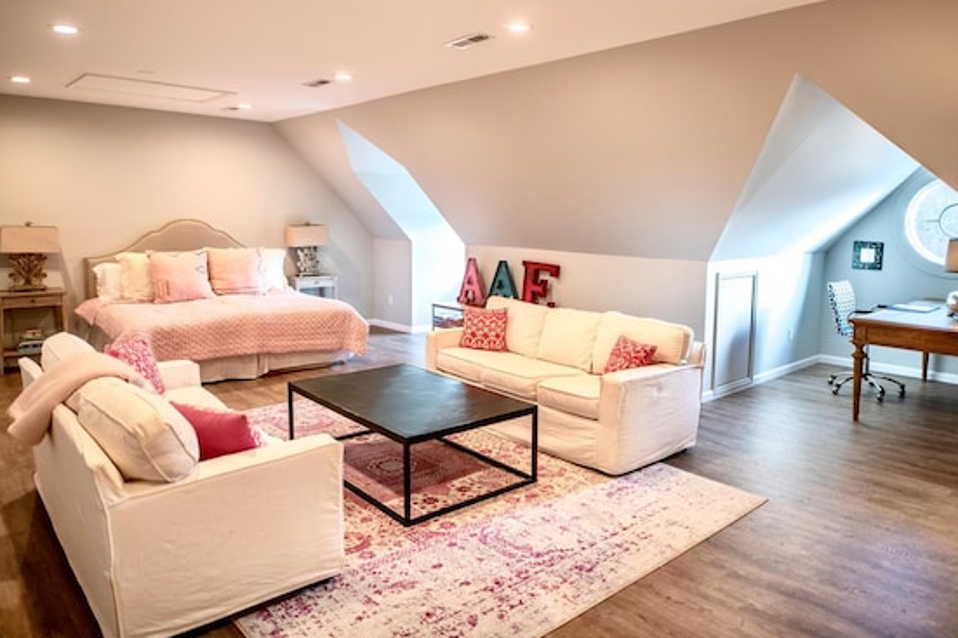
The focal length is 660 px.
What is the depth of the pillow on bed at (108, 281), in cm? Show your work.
Edges: (106, 261), (106, 301)
True span ≈ 36.4 cm
Apparent span = 301 - 261 = 40 px
Distance from the camera = focal length × true span / apparent span = 660 × 36.4 / 40 = 600.6 cm
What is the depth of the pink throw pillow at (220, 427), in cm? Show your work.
Edges: (171, 402), (258, 444)
True span ≈ 36.1 cm
Apparent span = √((258 - 171)² + (444 - 402)²) = 97 px
Distance from the camera = focal length × true span / apparent span = 660 × 36.1 / 97 = 245.6 cm
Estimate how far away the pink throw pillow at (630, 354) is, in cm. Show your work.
Edges: (609, 354), (656, 354)
True span ≈ 27.9 cm
Apparent span = 656 - 609 = 47 px
Distance from the camera = focal length × true span / apparent span = 660 × 27.9 / 47 = 391.8 cm
